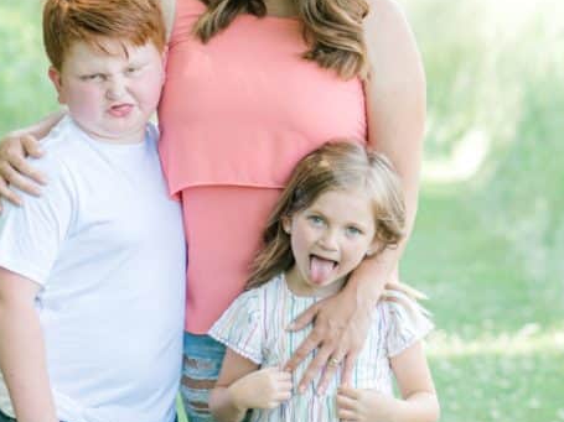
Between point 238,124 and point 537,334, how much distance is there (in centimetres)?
459

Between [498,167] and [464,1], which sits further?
[464,1]

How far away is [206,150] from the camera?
3087 mm

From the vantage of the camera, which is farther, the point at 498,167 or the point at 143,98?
the point at 498,167

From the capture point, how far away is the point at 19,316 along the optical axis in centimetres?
288

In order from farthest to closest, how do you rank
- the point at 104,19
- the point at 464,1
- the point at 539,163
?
the point at 464,1, the point at 539,163, the point at 104,19

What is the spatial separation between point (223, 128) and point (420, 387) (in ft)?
2.15

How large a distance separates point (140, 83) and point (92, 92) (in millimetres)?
94

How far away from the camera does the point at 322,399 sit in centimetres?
312

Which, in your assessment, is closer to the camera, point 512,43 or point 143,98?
point 143,98

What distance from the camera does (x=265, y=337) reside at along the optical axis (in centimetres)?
311

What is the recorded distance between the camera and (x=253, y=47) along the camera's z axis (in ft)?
10.2

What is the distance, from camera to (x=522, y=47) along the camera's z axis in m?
11.5

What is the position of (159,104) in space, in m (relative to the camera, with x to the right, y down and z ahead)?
(-0.25, -0.22, 3.18)

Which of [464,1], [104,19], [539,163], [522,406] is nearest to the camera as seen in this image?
[104,19]

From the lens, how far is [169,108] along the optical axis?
123 inches

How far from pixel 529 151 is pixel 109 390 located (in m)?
7.18

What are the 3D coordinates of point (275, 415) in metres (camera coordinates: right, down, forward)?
(-0.01, 0.41, 3.14)

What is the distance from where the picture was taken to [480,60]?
41.6ft

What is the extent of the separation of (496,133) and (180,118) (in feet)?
27.2

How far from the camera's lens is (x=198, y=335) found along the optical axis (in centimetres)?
320

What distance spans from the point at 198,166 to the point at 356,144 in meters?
0.31

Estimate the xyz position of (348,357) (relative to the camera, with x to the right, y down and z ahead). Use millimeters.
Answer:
(134, 291, 3104)
